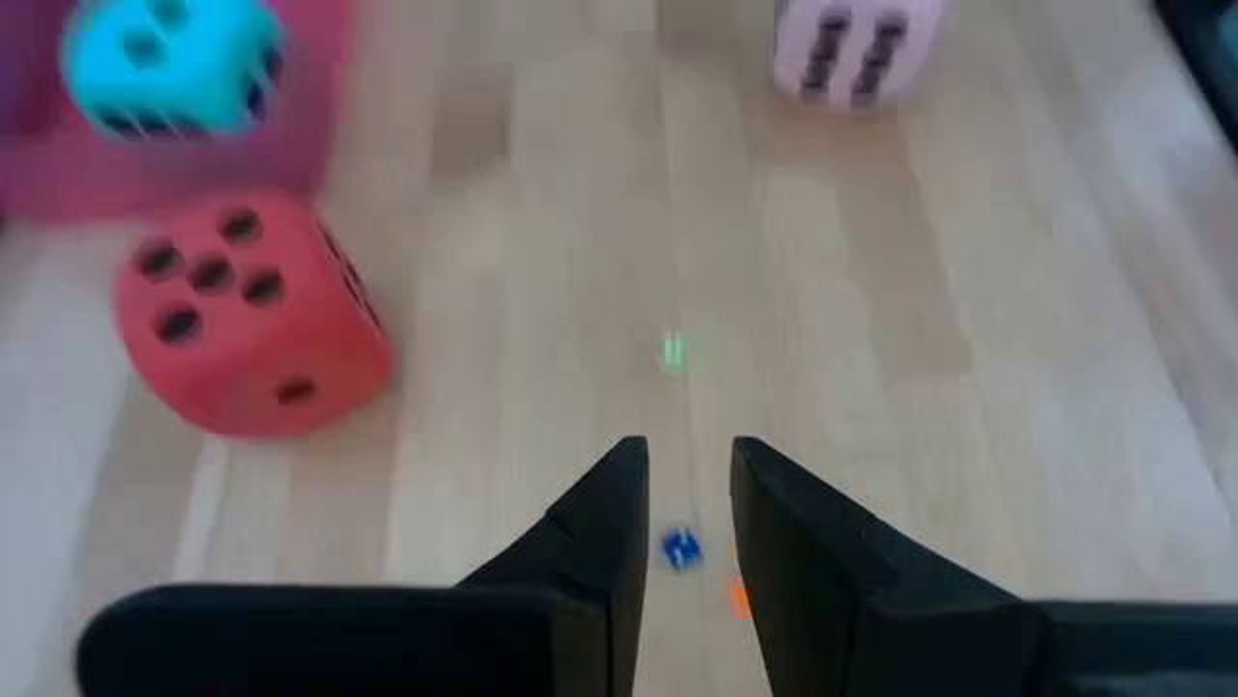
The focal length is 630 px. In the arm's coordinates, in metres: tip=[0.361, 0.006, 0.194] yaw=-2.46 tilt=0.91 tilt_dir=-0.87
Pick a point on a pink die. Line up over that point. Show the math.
Pink die: pixel (854, 45)
Where the gripper would land: (664, 633)
Gap right in the image ≈ 0.108 m
Gap up in the image ≈ 0.271 m
Image right, in the arm's axes = (cos(yaw), sin(yaw)) = (cos(-2.46), sin(-2.46)) = (-0.777, -0.630)
Image up, in the arm's axes = (-sin(yaw), cos(yaw)) = (0.630, -0.777)
Move = gap right × image right + gap up × image up = 0.108 × (-0.777, -0.630) + 0.271 × (0.630, -0.777) = (0.087, -0.279) m
New position = tip + move = (0.361, 0.006) + (0.087, -0.279) = (0.448, -0.273) m
Length of the move = √(0.087² + (-0.279)²) = 0.292 m
Already lined up (within 0.02 m)? 0.292 ≥ 0.02, so no
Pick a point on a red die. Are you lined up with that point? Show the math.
Red die: pixel (256, 339)
Where the gripper would land: (664, 633)
Gap right in the image ≈ -0.155 m
Gap up in the image ≈ 0.088 m
Image right, in the arm's axes = (cos(yaw), sin(yaw)) = (cos(-2.46), sin(-2.46)) = (-0.777, -0.630)
Image up, in the arm's axes = (-sin(yaw), cos(yaw)) = (0.630, -0.777)
Move = gap right × image right + gap up × image up = -0.155 × (-0.777, -0.630) + 0.088 × (0.630, -0.777) = (0.176, 0.029) m
New position = tip + move = (0.361, 0.006) + (0.176, 0.029) = (0.537, 0.035) m
Length of the move = √(0.176² + 0.029²) = 0.178 m
Lined up (within 0.02 m)? 0.178 ≥ 0.02, so no
